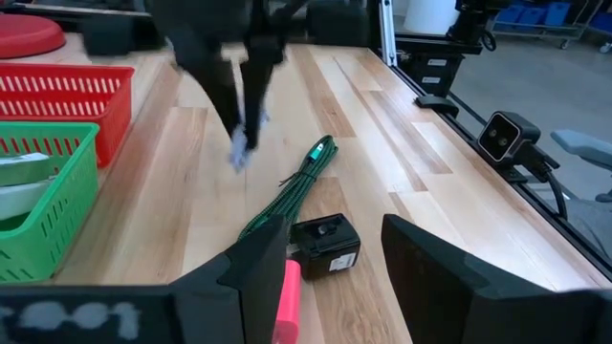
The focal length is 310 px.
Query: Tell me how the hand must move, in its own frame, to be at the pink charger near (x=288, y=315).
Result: Shift 2.1 cm left, 6.8 cm down and 3.0 cm forward.
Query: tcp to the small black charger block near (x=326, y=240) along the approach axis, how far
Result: The small black charger block near (x=326, y=240): 8.3 cm.
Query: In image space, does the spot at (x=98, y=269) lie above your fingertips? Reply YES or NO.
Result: NO.
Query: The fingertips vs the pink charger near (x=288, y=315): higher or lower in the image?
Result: In the image, the fingertips appear higher than the pink charger near (x=288, y=315).
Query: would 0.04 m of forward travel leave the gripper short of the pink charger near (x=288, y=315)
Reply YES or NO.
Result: NO
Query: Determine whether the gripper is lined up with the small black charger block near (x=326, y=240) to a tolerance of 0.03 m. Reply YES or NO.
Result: NO
